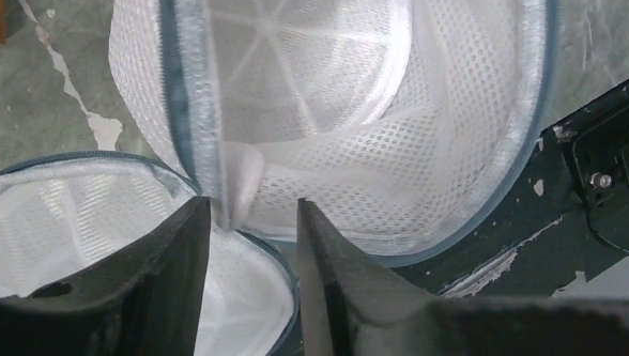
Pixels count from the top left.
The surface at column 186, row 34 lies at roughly 5 inches from the camera.
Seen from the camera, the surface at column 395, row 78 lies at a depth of 10 inches.
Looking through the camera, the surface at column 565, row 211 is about 14 inches away.
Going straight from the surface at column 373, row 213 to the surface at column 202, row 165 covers 3 inches.
